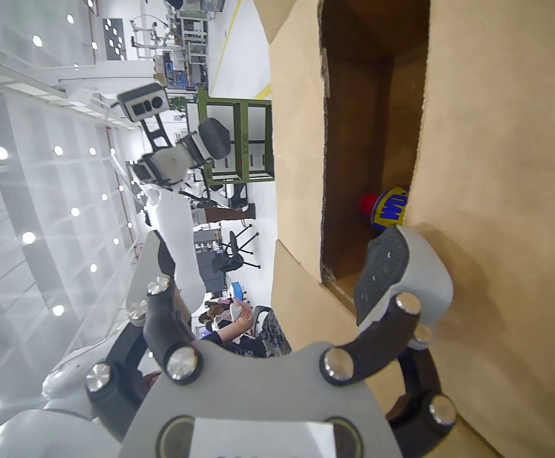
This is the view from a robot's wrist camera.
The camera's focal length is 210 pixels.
I'd like to know the distance between the blue-and-yellow can at pixel (390,209) and pixel (394,119).
[A] 0.07 metres [B] 0.13 metres
Answer:
B
I'd like to know the distance between pixel (119,129) and pixel (88,250).
[A] 3.42 metres [B] 2.02 metres [C] 1.19 metres [D] 5.80 metres
Answer:
A
I'd like to know the distance between pixel (269,216) and pixel (419,279).
[A] 1.60 metres [B] 2.74 metres
Answer:
B
